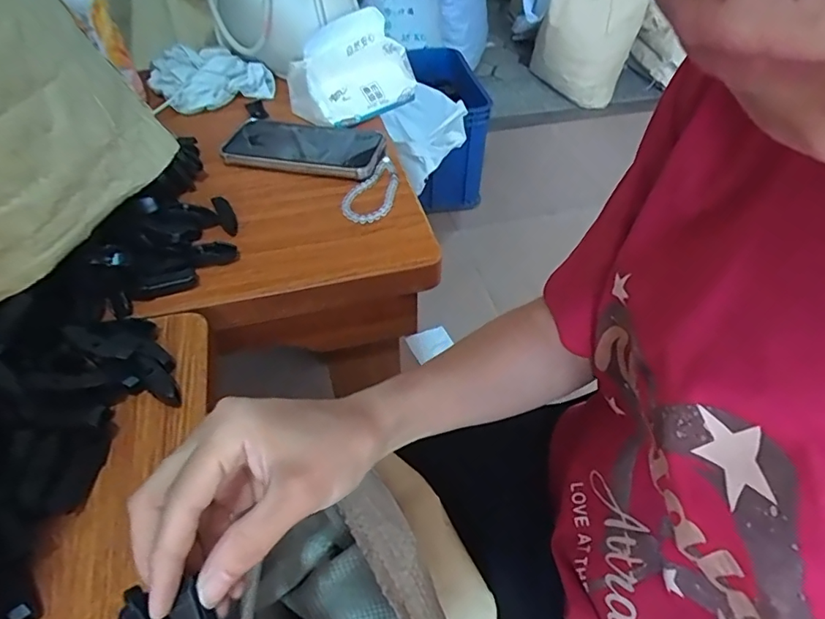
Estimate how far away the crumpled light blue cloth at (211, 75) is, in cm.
67.2
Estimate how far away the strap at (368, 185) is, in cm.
52.6
